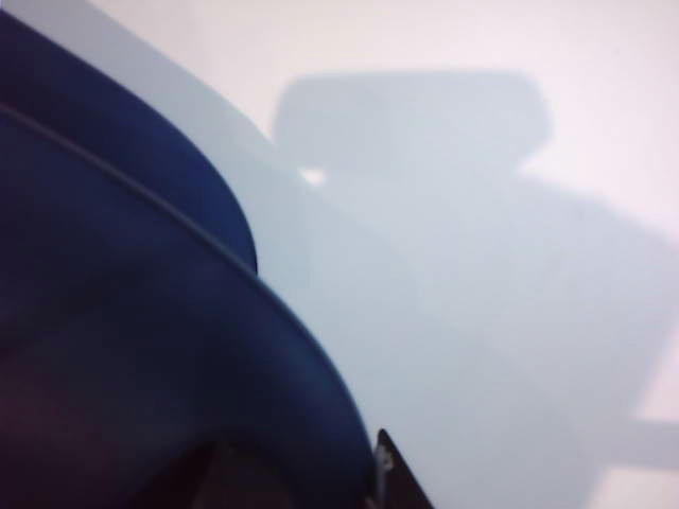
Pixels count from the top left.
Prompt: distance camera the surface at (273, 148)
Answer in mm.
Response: 177

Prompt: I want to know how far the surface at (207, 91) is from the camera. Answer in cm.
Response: 18.1

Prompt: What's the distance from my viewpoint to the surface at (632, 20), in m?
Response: 0.156

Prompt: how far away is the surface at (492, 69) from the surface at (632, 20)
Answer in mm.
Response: 46

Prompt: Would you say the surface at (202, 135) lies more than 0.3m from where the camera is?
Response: No.

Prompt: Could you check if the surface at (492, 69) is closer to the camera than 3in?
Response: No.

